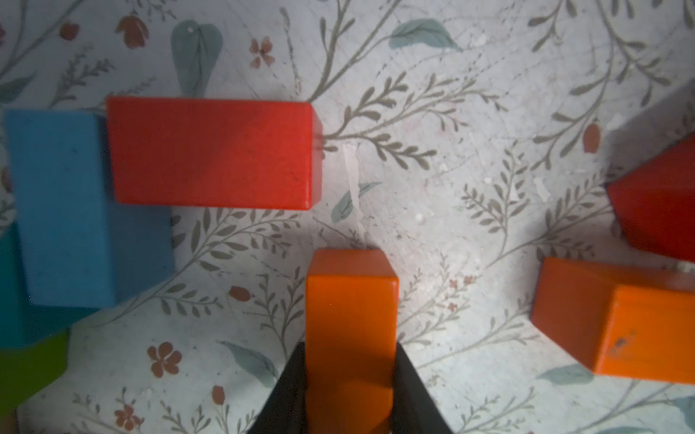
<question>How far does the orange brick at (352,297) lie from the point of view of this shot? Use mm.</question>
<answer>74 millimetres</answer>
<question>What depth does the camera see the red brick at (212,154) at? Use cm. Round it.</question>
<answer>7 centimetres</answer>
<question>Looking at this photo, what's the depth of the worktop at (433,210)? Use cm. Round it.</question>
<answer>10 centimetres</answer>
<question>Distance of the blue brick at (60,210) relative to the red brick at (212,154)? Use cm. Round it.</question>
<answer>5 centimetres</answer>
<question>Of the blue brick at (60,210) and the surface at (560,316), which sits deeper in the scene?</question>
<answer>the surface at (560,316)</answer>
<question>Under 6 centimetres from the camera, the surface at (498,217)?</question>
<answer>no</answer>
